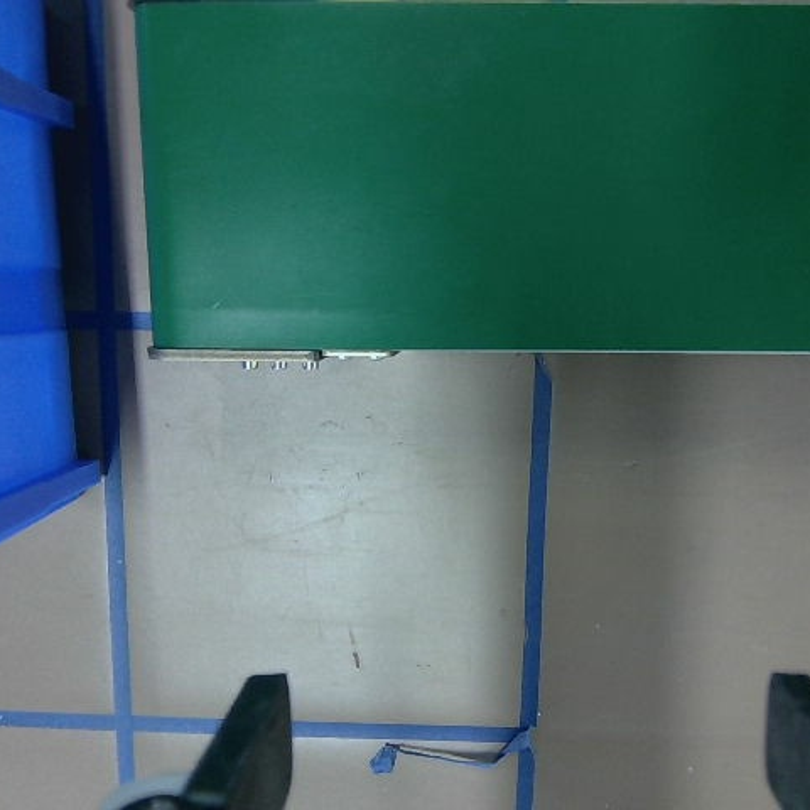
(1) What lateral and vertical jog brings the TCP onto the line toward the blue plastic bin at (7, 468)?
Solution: 0.234 m to the left, 0.005 m up
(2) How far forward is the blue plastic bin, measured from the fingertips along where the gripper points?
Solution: 0.208 m
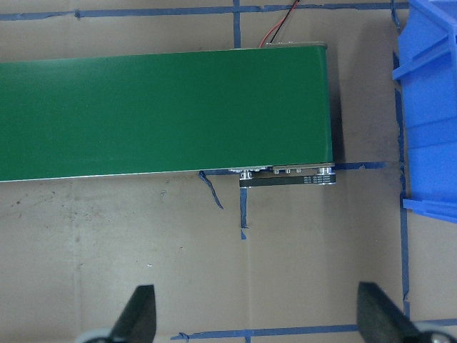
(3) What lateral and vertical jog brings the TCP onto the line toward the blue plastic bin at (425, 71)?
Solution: 0.238 m to the right, 0.155 m up
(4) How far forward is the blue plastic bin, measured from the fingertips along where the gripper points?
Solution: 0.283 m
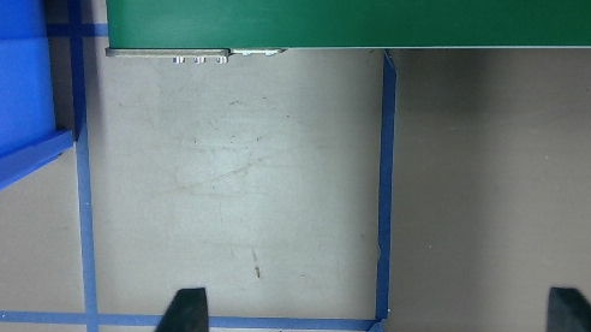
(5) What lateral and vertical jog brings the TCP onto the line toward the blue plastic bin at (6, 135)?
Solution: 0.233 m to the left, 0.010 m up
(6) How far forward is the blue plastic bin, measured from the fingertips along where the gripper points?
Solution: 0.205 m
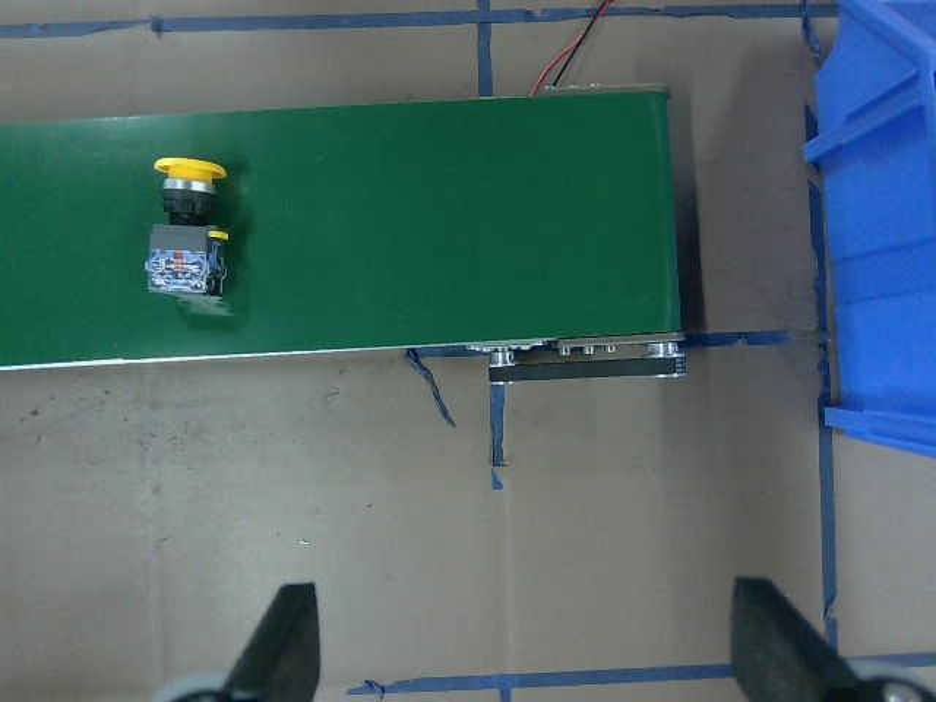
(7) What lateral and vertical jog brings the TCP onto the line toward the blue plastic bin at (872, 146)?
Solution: 0.237 m to the right, 0.155 m up
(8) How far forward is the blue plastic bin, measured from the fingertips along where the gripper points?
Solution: 0.281 m
